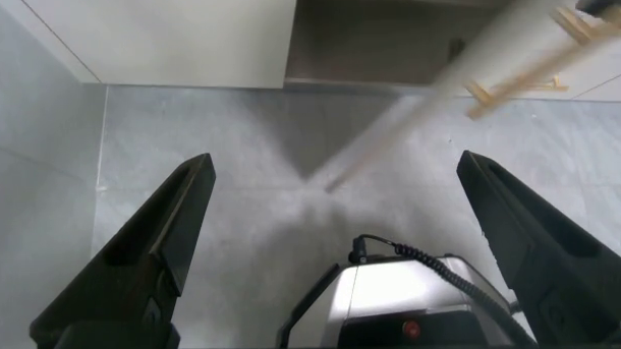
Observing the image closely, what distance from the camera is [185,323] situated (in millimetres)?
754

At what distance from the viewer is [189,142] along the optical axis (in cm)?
84.3

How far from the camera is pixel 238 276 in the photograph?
2.598ft

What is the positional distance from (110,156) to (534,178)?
46.80 inches

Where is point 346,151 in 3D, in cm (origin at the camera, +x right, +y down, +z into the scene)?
(10.0, -6.3, 90.3)

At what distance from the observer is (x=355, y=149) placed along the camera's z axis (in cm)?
90.9

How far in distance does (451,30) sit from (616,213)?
814mm

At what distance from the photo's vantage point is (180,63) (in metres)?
0.671

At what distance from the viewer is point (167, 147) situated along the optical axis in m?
0.833

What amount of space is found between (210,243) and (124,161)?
29.4 centimetres

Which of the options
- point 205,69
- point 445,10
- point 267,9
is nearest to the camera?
point 267,9

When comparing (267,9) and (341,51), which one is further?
(341,51)

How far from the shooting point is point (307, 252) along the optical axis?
82.6cm

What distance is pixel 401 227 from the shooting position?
34.45 inches

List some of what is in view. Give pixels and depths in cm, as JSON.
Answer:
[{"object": "grey floor", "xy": [223, 143], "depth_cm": 85.7}]

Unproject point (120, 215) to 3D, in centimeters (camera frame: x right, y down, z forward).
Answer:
(-45.3, 9.8, 78.3)

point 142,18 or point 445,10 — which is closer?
point 142,18

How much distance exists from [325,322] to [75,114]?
2.147 feet
